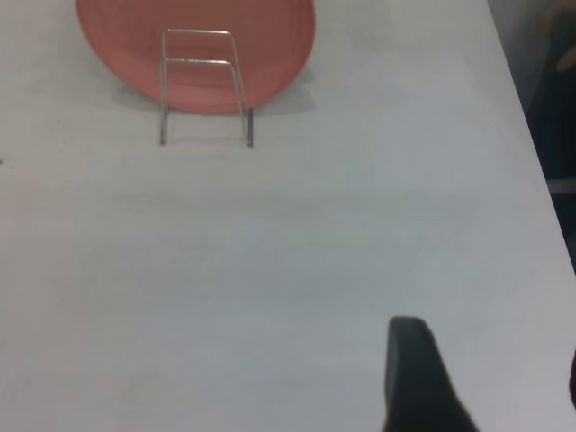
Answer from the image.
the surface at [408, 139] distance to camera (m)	0.554
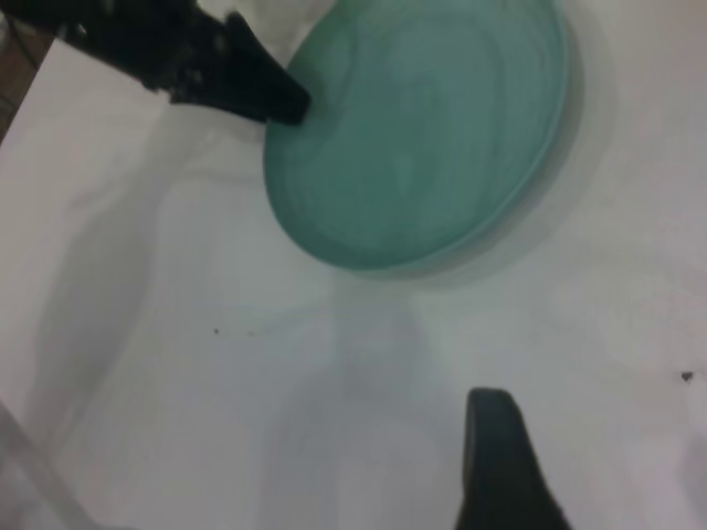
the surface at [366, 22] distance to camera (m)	0.425
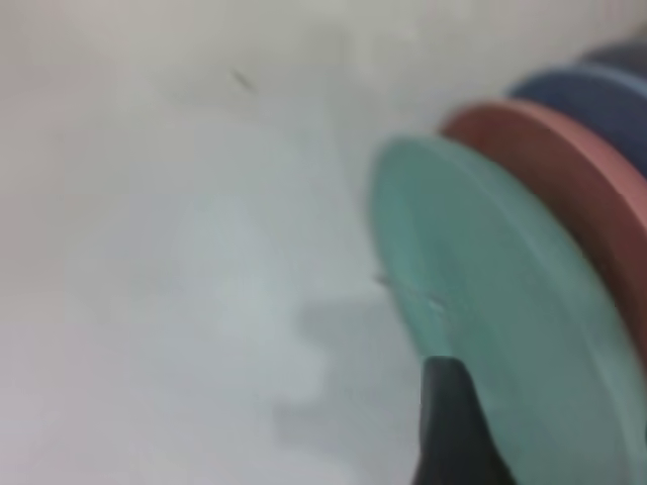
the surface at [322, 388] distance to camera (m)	0.393
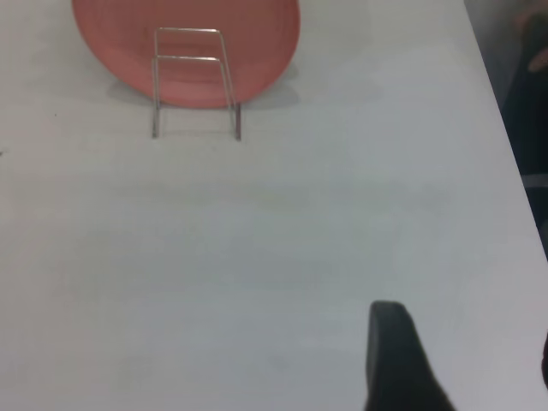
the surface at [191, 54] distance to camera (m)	0.551
